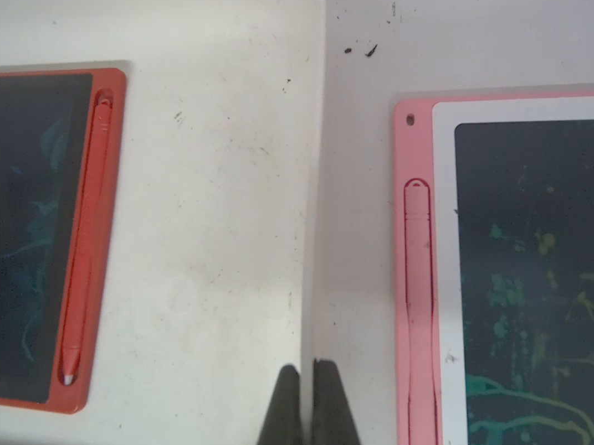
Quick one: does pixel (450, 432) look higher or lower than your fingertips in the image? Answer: In the image, pixel (450, 432) appears lower than the fingertips.
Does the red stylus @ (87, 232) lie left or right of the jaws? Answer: The red stylus @ (87, 232)? left.
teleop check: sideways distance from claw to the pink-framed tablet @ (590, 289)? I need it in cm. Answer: Best guess: 11.8 centimeters right.
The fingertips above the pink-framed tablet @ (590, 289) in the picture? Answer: No.
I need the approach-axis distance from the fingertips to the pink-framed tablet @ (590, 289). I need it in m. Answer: About 0.046 meters along the axis.
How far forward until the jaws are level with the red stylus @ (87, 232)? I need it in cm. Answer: Roughly 6.5 centimeters.
